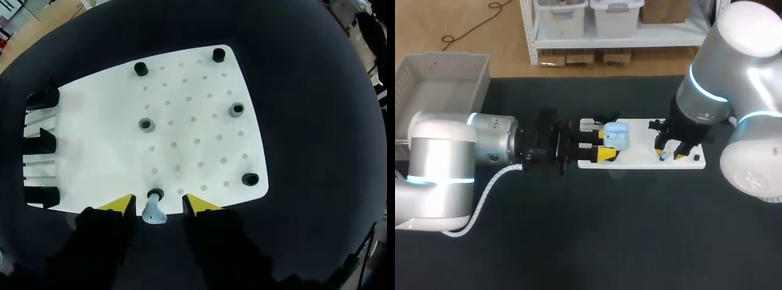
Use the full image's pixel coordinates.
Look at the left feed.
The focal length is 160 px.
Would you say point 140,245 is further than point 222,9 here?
No

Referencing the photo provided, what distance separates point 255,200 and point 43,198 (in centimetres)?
21.4

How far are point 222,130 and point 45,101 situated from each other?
195mm

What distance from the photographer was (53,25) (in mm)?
1087

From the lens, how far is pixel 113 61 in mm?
158

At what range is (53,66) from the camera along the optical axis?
161 mm

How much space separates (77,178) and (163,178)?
0.307 feet

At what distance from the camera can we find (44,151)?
0.392 ft

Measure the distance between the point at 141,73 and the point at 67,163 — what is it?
0.126 meters

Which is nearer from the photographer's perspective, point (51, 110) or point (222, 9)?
point (51, 110)

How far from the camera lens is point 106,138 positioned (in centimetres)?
14.1

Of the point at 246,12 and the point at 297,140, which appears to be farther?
the point at 246,12

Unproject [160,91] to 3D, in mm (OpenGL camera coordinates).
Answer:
(-31, 50, -147)

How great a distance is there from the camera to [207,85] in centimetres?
14.8

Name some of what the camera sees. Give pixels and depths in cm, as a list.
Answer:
- white board (160, 111): 14.5 cm
- small light blue earbud (153, 211): 10.2 cm

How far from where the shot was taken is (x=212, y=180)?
0.450ft

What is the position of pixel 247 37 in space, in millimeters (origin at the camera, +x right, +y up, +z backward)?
(73, 130, -162)

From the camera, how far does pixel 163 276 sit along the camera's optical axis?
0.419 ft
